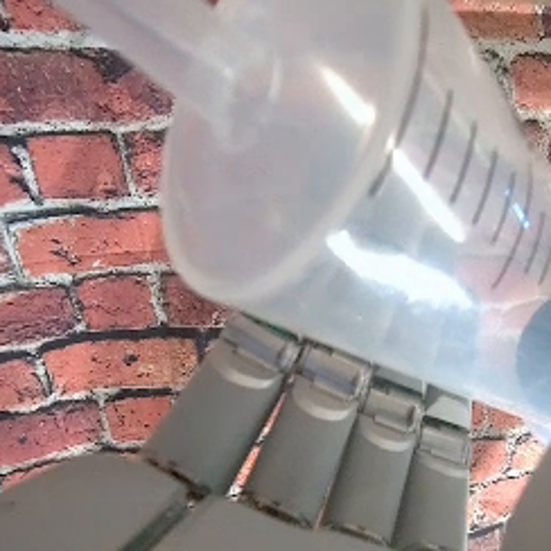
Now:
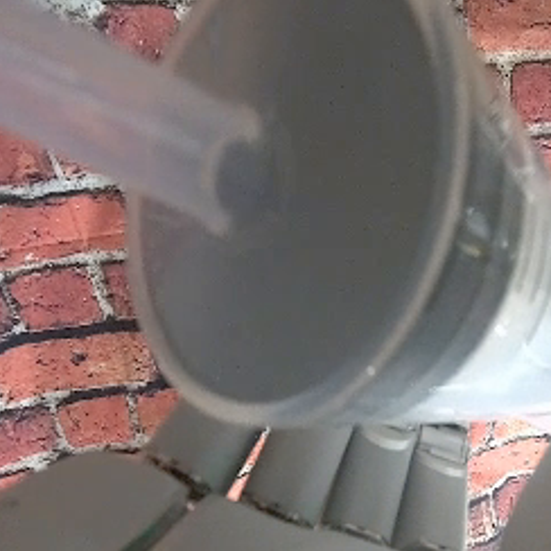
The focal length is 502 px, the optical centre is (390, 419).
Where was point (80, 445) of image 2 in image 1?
[122, 440]
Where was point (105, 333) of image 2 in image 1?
[156, 337]
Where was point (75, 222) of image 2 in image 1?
[142, 235]
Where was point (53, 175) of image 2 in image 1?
[127, 191]
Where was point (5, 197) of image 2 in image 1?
[82, 208]
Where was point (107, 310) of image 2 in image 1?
[161, 317]
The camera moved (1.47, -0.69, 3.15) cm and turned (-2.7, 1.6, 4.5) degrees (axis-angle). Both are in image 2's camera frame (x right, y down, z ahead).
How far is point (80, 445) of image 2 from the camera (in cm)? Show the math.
Same point in image 1: (122, 440)
Lens distortion: small
Without the rotation = (122, 440) rotated by (2.7, -1.6, -4.5) degrees = (106, 438)
Shift in x = 106 − 80 = 26 px
Pixels from centre = 106 − 390 = -284 px
Depth = (focal length × move right − pixels from centre × move ahead) / shift = (502 × 1.47 − (-284) × 3.15) / 26 = (737.94 − (-894.6)) / 26 = 1632.54 / 26 = 62.8 cm
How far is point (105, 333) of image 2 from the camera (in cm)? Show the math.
Same point in image 1: (156, 337)
Lens distortion: small, but non-square pixels can throw off triangulation
Depth by eye ≈ 57.8 cm
